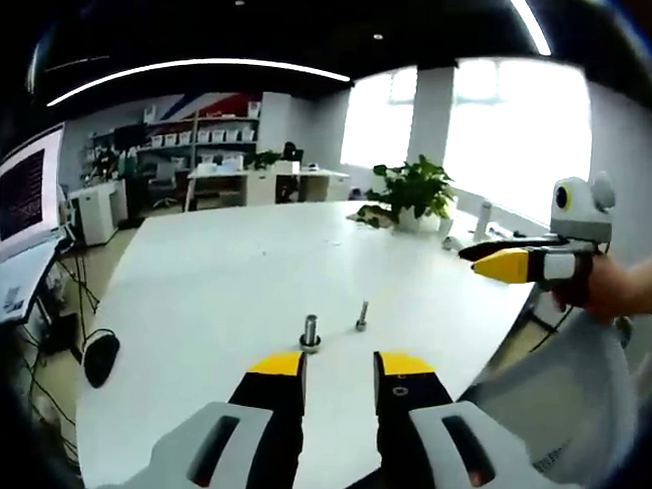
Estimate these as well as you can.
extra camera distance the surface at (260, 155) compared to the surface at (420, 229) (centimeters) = 232.9
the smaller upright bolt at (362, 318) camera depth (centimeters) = 40.0
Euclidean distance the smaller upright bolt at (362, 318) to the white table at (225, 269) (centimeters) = 37.6
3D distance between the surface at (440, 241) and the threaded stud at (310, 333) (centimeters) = 86.1
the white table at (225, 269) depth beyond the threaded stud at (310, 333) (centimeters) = 22.3
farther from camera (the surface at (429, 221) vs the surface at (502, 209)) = surface at (502, 209)
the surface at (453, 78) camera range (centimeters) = 197.3
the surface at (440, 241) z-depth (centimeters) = 97.1
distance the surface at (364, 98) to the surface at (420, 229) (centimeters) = 377.3
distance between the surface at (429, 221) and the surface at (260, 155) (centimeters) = 310.6
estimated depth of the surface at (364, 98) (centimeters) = 368.9
